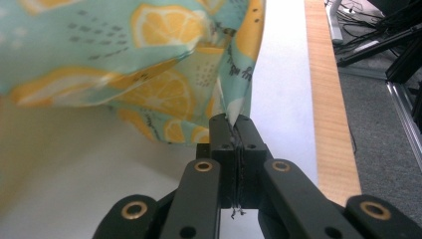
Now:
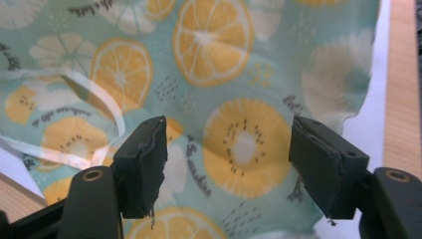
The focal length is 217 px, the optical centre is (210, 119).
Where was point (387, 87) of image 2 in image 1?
[316, 106]
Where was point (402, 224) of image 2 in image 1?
on the gripper
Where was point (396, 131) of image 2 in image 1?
[331, 151]
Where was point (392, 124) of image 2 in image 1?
[326, 144]
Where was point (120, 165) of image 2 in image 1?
on the gripper
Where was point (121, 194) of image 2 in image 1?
on the gripper
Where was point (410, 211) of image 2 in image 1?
on the gripper
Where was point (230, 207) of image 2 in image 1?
out of view
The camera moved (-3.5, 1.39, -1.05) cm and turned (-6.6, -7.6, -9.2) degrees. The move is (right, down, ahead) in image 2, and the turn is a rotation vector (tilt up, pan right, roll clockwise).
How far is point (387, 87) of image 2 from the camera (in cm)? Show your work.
Same point in image 1: (316, 106)
Lens distortion: small
Corrected for the turn = (316, 106) rotated by (6.6, 7.6, 9.2) degrees = (358, 100)
Disparity in x = 358 - 387 = -29 px
Pixels from centre = 358 - 210 = 148 px
Depth = (focal length * move right - pixels from centre * move ahead) / disparity = (217 * (-3.5) - 148 * (-1.05)) / (-29) = (-759.5 - (-155.4)) / (-29) = -604.1 / (-29) = 20.8 cm
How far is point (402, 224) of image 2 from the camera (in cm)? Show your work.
Same point in image 1: it moves with the camera, so can't triangulate
Depth: about 4.8 cm
